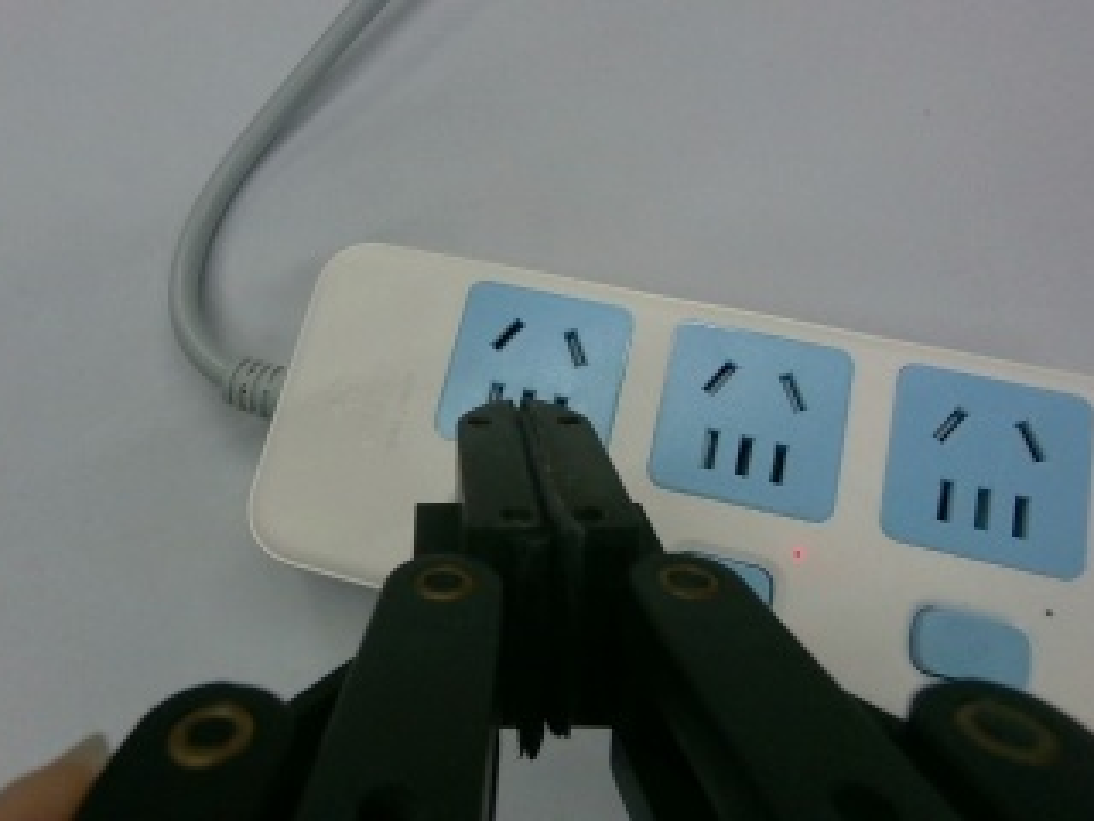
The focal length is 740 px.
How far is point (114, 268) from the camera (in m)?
0.20
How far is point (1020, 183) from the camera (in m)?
0.18
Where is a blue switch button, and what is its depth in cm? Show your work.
Pixel: (969, 644)
Edge pixels: (910, 640), (1029, 653)
Size in pixels = √((1029 − 910)² + (653 − 640)²) = 120 px
Actual size ≈ 2.0 cm
Distance = focal length × actual size / size in pixels = 740 × 2.0 / 120 = 12.3 cm
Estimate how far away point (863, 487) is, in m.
0.14
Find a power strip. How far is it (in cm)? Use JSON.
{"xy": [928, 487], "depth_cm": 13.4}
